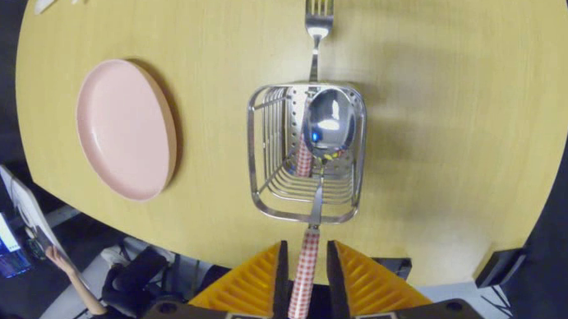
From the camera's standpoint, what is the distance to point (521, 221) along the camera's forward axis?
0.775 feet

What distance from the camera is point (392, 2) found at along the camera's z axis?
0.650 ft

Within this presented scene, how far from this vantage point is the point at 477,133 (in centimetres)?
22.1

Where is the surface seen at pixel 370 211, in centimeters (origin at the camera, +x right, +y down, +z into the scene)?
(9.5, 6.9, 28.3)

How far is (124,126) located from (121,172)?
0.088m

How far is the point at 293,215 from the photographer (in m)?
0.191

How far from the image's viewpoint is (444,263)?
0.932ft

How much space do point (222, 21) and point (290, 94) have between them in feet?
0.421

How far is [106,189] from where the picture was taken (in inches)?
15.71

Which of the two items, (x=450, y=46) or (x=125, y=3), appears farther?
(x=125, y=3)

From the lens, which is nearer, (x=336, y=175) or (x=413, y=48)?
(x=413, y=48)

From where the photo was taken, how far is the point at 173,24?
0.264 m

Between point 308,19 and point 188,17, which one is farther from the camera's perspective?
point 188,17

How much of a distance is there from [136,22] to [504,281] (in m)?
0.691

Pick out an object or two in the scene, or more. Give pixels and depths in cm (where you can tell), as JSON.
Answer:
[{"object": "wire cutlery holder", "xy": [262, 159]}, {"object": "pink plate", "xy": [126, 128], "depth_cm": 32.7}, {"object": "fork", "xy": [319, 16], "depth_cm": 17.8}, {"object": "metal spoon", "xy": [330, 120]}, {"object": "person", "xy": [99, 312]}]

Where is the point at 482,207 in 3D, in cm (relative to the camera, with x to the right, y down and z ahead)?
(23.1, 7.4, 24.6)

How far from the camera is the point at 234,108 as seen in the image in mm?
283

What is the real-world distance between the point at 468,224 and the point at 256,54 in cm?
33.6
